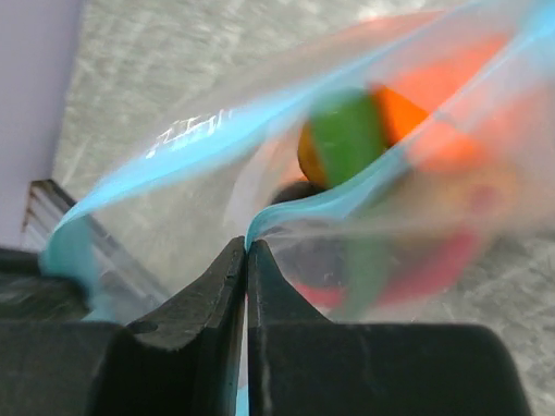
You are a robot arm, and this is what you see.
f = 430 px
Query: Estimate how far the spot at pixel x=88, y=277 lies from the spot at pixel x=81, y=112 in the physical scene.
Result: Roughly 49.7 cm.
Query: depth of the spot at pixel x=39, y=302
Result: Roughly 10.8 cm.
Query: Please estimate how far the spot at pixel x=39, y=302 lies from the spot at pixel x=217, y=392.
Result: Roughly 7.2 cm.
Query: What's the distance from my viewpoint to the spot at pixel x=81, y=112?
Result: Roughly 55.1 cm.
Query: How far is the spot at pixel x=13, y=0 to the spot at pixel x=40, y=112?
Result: Roughly 14.9 cm.
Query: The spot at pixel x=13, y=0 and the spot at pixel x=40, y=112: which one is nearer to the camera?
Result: The spot at pixel x=13, y=0.
